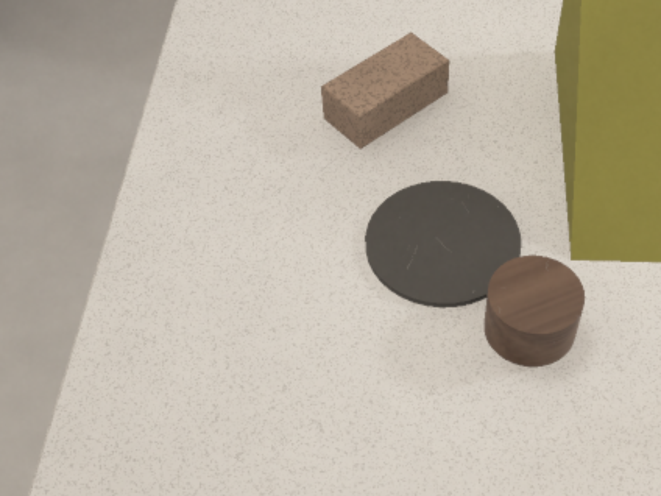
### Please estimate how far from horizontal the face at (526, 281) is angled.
approximately 0°

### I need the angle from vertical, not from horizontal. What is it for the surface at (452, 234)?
approximately 90°

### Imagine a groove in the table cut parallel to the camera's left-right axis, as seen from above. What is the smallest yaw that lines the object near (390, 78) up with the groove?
approximately 39°

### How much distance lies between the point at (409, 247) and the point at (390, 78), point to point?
approximately 11.0 centimetres

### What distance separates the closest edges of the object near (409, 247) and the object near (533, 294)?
approximately 0.4 centimetres

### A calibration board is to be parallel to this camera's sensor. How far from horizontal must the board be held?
approximately 38°

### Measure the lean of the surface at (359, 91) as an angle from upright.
approximately 90°

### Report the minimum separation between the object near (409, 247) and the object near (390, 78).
approximately 4.2 centimetres

